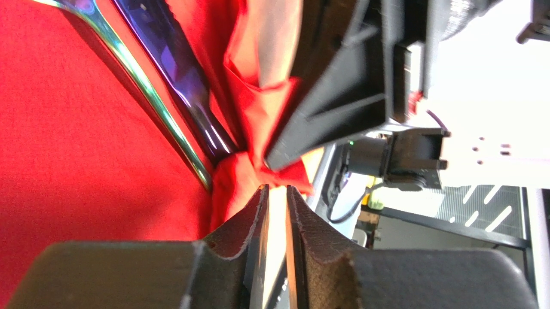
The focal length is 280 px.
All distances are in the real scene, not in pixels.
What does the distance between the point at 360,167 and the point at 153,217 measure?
1.198ft

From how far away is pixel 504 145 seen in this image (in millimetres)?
327

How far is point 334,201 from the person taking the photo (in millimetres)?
435

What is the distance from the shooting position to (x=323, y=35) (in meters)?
0.14

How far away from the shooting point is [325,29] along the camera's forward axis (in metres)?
0.14

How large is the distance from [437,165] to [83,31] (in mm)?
382

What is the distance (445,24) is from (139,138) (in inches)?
6.15

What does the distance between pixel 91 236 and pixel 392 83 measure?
0.16 metres

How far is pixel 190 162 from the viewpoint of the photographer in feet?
0.43

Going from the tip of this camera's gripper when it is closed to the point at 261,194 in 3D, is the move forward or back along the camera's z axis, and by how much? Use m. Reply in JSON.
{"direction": "back", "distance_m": 0.024}

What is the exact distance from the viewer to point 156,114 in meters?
0.11

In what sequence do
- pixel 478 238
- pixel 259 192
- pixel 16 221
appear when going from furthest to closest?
1. pixel 478 238
2. pixel 259 192
3. pixel 16 221

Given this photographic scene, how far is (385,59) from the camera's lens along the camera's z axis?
0.14 metres

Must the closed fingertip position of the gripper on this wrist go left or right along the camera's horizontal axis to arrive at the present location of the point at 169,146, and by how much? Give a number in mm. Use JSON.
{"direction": "left", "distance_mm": 46}

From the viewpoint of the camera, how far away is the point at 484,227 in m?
3.80

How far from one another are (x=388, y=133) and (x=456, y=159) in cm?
10.9

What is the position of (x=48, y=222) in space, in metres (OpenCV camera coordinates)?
(-0.067, 0.019, 0.080)

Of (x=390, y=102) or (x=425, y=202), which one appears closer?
(x=390, y=102)

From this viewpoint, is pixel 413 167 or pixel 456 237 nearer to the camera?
pixel 413 167

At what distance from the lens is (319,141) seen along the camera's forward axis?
0.18 m

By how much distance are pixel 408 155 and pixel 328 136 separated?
0.823ft

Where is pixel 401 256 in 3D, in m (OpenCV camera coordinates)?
(0.014, 0.012, 0.032)

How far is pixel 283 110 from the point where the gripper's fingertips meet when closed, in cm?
4.8

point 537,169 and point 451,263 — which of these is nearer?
point 451,263

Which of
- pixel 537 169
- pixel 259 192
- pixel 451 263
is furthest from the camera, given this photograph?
pixel 537 169

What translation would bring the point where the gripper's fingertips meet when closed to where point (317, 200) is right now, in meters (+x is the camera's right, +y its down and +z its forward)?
(0.054, 0.040, 0.231)

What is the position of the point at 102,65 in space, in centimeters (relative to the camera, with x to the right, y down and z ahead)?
(-5.5, -2.9, 8.7)
